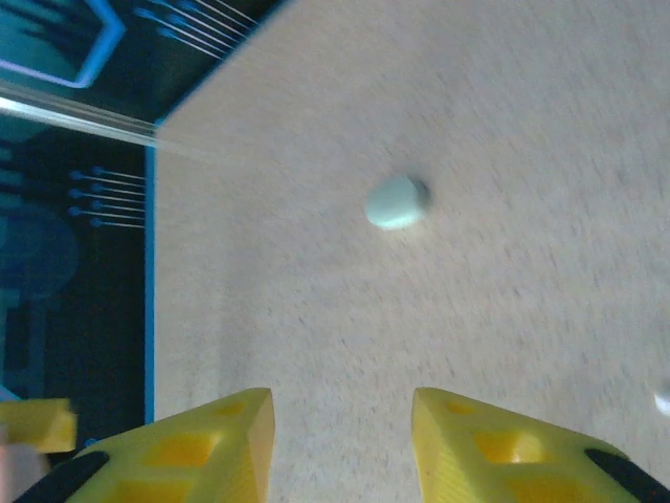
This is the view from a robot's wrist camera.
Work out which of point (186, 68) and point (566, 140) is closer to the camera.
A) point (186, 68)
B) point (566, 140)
B) point (566, 140)
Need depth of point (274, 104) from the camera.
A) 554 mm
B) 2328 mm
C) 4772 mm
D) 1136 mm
A) 554 mm
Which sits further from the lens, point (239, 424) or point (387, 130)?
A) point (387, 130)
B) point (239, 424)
A) point (387, 130)
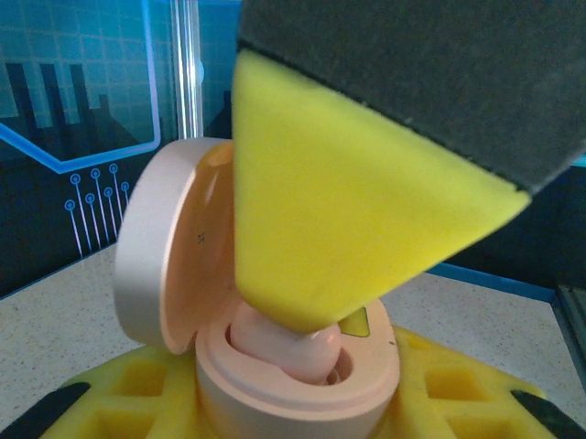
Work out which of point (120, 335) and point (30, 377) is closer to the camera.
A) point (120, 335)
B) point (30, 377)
B) point (30, 377)
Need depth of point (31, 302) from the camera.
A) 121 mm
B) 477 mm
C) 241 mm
B) 477 mm
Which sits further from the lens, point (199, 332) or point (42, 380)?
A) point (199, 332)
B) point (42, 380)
B) point (42, 380)
